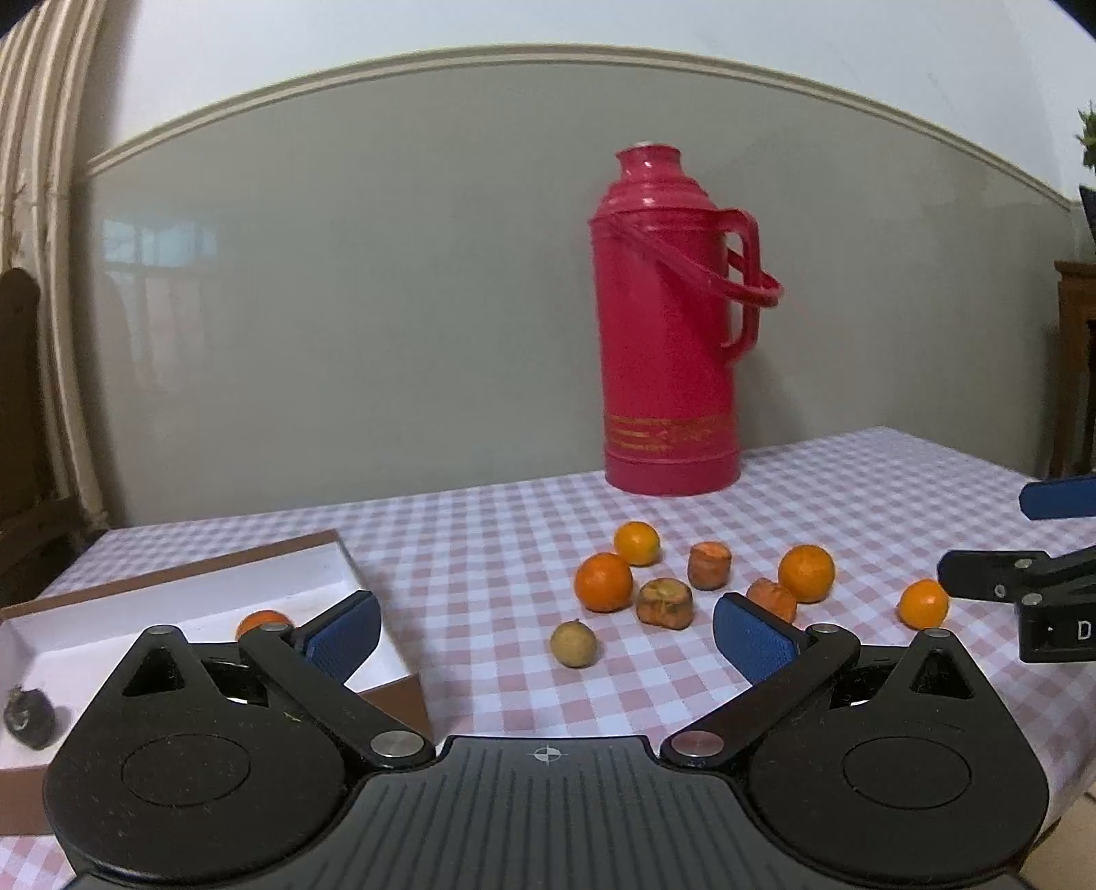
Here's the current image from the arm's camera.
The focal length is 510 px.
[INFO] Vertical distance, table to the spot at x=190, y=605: 1.8 cm
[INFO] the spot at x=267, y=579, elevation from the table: 2.2 cm
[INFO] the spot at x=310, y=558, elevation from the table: 3.0 cm
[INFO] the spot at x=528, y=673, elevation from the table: 0.0 cm
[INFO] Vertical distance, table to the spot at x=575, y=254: 26.0 cm
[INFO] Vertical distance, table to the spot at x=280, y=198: 38.6 cm
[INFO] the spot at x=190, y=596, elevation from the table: 2.5 cm
